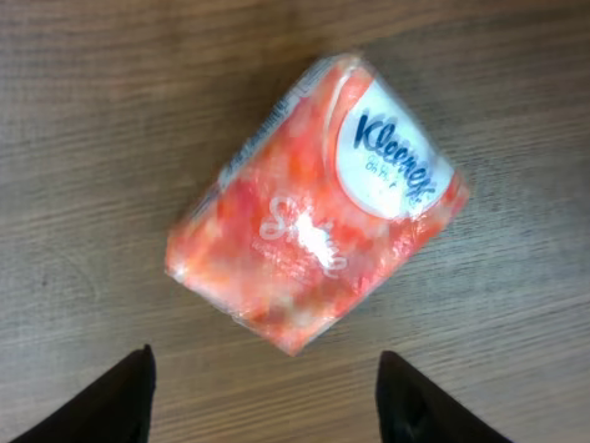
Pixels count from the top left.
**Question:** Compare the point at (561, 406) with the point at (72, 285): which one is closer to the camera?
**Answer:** point at (72, 285)

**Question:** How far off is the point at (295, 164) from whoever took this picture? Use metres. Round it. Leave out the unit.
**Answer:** 0.10

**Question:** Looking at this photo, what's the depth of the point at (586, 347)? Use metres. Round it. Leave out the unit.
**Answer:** 0.20

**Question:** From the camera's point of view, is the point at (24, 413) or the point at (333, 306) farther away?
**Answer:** point at (24, 413)

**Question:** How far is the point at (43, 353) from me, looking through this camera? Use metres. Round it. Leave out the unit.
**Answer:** 0.14

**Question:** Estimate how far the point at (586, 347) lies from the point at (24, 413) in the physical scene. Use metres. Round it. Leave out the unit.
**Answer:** 0.25

